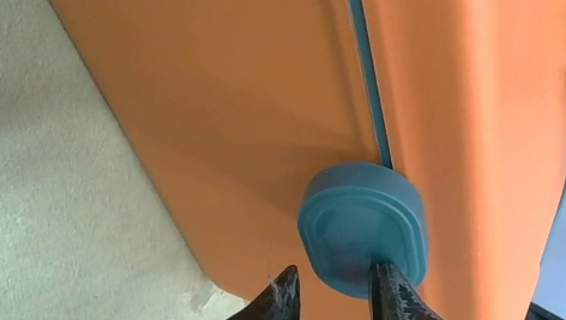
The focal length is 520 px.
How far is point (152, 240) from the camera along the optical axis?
0.248 meters

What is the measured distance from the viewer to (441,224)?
0.149 m

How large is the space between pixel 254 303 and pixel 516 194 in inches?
3.90

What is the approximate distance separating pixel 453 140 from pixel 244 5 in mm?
64

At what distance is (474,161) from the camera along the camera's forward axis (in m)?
0.131

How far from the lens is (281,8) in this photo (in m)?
0.130

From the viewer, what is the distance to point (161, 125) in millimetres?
201

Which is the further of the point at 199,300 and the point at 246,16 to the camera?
the point at 199,300

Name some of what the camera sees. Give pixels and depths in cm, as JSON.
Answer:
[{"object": "round latch", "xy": [360, 223], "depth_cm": 14.4}]

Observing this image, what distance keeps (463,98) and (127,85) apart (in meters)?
0.126

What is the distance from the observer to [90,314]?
0.748 ft

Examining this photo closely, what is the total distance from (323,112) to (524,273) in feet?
0.385

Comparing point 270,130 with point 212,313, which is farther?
point 212,313

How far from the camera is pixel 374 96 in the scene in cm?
13.2

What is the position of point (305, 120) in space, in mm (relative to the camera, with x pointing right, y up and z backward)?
(7, 11, -151)

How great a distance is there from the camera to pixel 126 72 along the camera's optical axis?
0.192 m

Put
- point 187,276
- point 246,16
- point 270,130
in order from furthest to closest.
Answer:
1. point 187,276
2. point 270,130
3. point 246,16

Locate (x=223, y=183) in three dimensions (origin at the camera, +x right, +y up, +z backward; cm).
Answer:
(-2.2, -0.9, -20.2)
